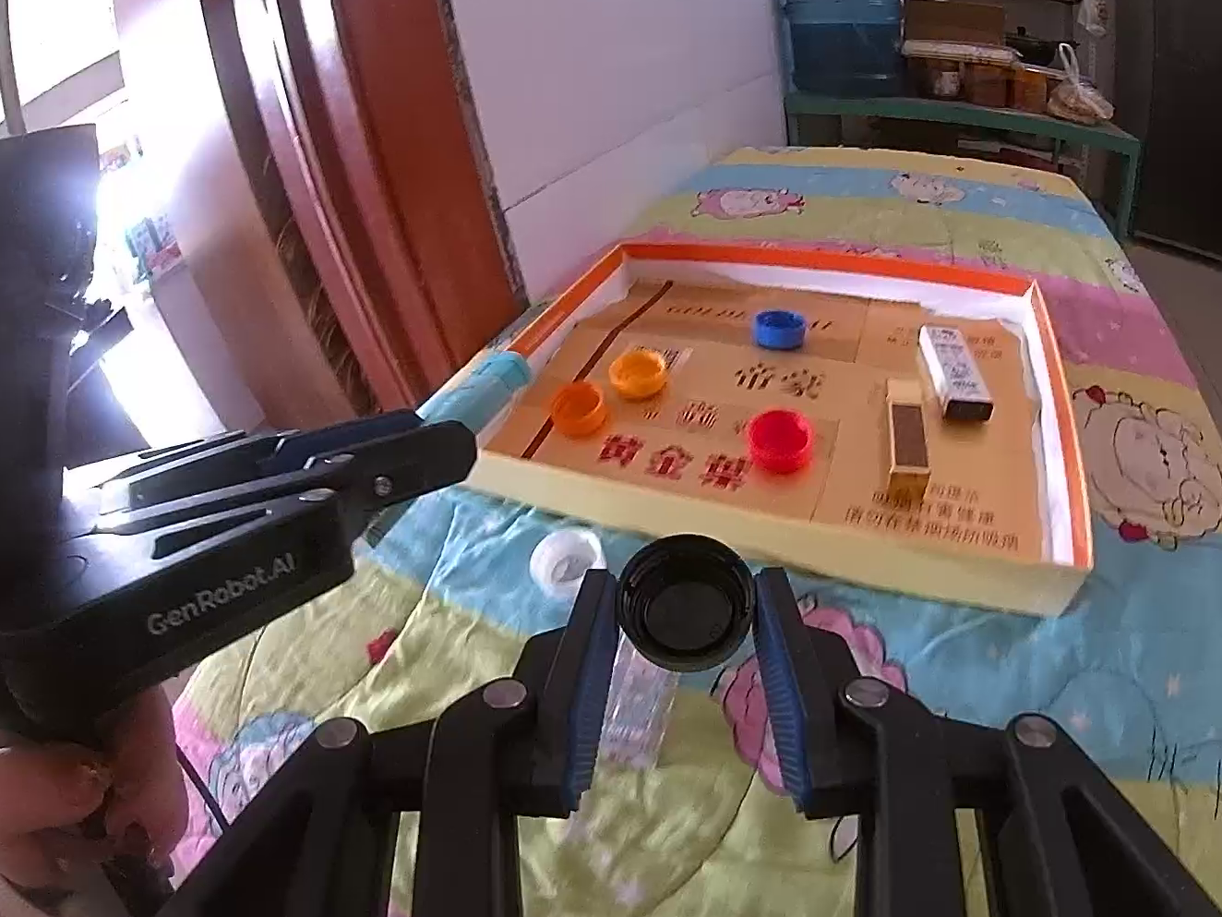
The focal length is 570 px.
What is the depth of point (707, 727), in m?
0.176
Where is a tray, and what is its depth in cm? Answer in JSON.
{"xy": [769, 532], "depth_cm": 20.5}
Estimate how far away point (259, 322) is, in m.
0.500
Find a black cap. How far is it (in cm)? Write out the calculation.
Pixel: (684, 608)
Edge pixels: (680, 672), (689, 535)
Span in pixels = sqrt((689 - 680)^2 + (672 - 535)^2) = 137 px
Real span ≈ 2.9 cm
Depth = focal length * real span / span in pixels = 570 * 2.9 / 137 = 12.1 cm
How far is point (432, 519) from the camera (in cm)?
26.6
